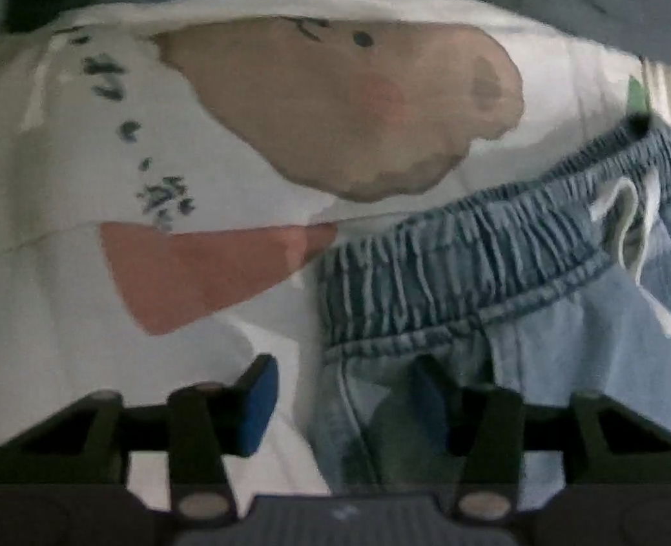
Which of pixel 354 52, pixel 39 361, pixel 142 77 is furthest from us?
pixel 354 52

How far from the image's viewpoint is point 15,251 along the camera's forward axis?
0.441 ft

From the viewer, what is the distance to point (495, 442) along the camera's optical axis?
3.06 inches

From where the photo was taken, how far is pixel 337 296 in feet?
0.590

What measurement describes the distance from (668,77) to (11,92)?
19.24 inches

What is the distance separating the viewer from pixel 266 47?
19.8 centimetres

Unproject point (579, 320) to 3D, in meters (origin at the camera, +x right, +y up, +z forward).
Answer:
(0.091, -0.019, 0.162)

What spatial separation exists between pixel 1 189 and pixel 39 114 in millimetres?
29

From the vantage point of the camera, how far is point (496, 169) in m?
0.245

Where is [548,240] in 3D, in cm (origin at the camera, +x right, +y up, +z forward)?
(8.1, 1.2, 16.9)

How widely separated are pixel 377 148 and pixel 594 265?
10.9 cm

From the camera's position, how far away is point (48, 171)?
14.0 centimetres

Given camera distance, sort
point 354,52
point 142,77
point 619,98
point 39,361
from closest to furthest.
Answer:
point 39,361, point 142,77, point 354,52, point 619,98

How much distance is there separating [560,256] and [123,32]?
196 millimetres

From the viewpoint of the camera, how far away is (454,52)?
24.9cm

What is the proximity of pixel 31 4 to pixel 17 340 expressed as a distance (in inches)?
5.76

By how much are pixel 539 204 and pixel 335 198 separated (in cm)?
8.5

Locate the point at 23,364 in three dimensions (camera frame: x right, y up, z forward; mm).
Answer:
(-101, -31, 130)

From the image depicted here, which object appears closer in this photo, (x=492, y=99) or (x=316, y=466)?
(x=316, y=466)

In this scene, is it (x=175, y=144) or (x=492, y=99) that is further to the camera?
(x=492, y=99)

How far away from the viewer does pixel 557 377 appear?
0.156m

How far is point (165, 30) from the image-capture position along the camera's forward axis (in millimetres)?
183

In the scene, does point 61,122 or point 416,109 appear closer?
point 61,122
